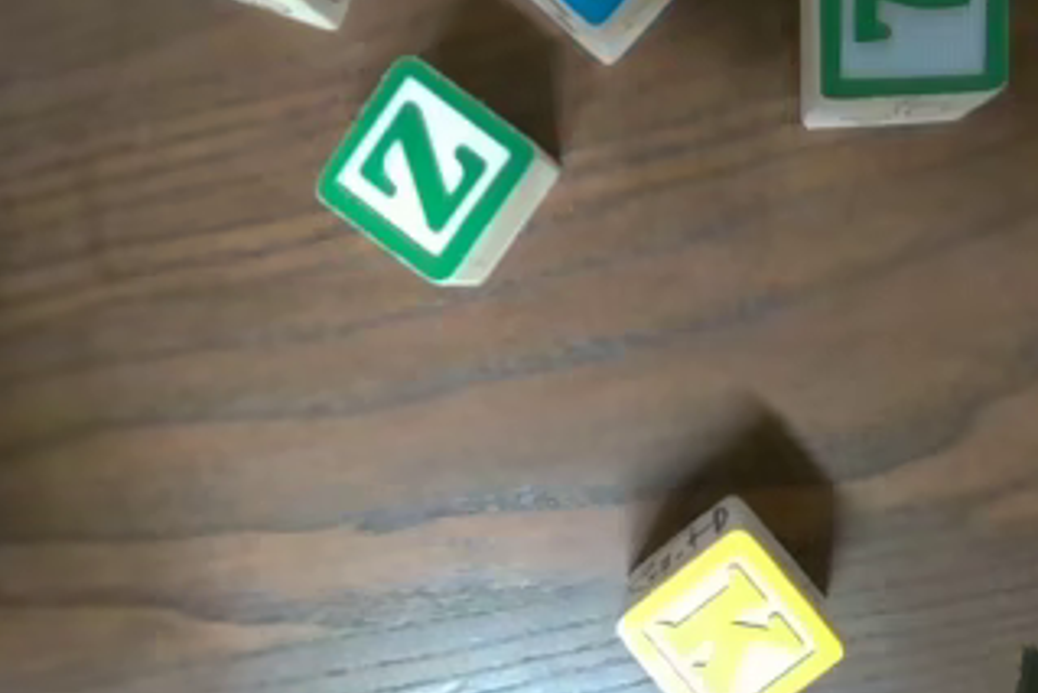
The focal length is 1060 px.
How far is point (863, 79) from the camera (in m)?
0.172
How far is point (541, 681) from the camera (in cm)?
22.6
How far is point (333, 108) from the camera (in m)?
0.213
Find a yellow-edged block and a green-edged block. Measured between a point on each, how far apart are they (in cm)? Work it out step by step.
Yellow-edged block: at (727, 636), depth ≈ 18.8 cm
Green-edged block: at (437, 180), depth ≈ 18.3 cm
Gap in the image plane ≈ 9.5 cm
Depth gap = 18.8 − 18.3 = 0.5 cm
Straight-line distance = √(gap in the image plane² + depth gap²) = √(9.5² + 0.5²) = 9.5 cm
